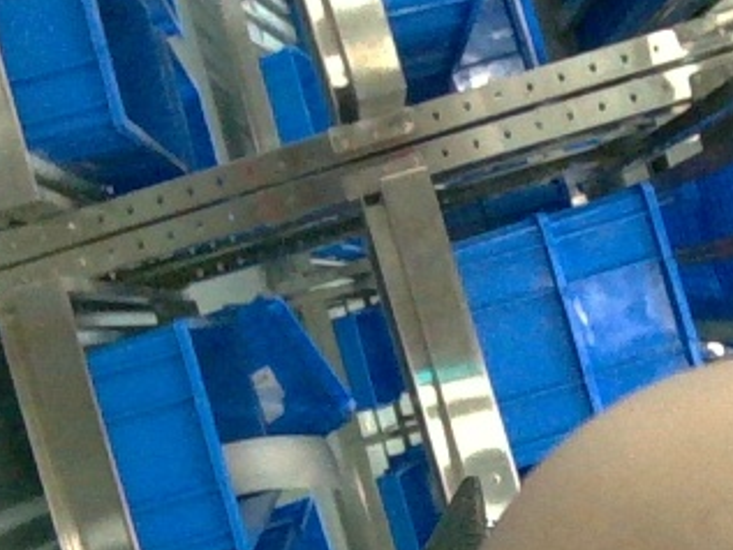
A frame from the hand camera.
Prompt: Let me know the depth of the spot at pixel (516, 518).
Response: The spot at pixel (516, 518) sits about 8.6 cm away.

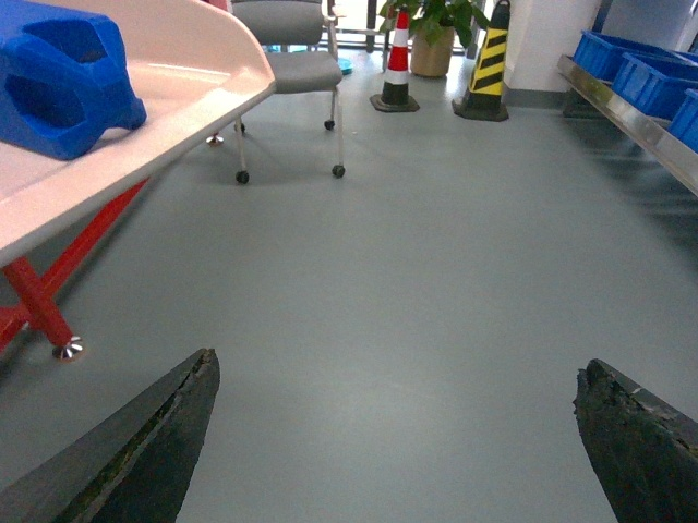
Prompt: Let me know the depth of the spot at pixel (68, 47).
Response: The spot at pixel (68, 47) sits about 18.0 cm away.

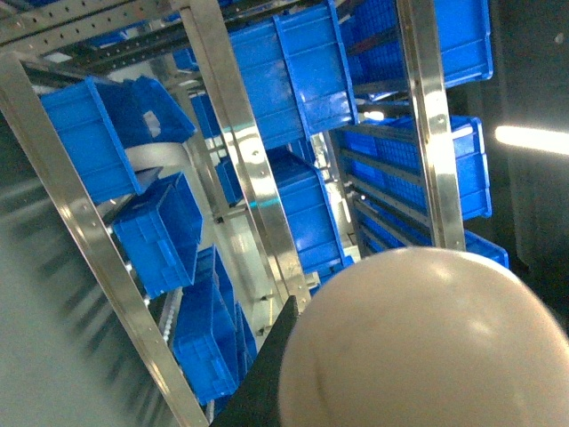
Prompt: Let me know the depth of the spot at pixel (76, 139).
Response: The spot at pixel (76, 139) sits about 104.3 cm away.

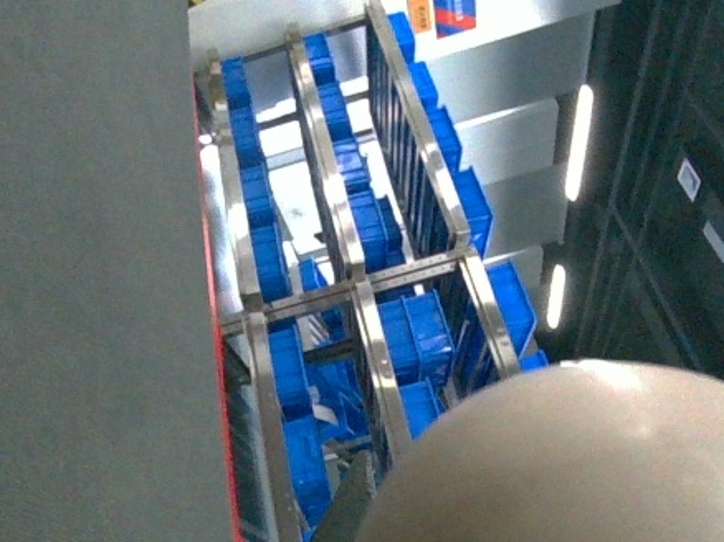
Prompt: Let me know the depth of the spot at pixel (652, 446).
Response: The spot at pixel (652, 446) sits about 7.3 cm away.

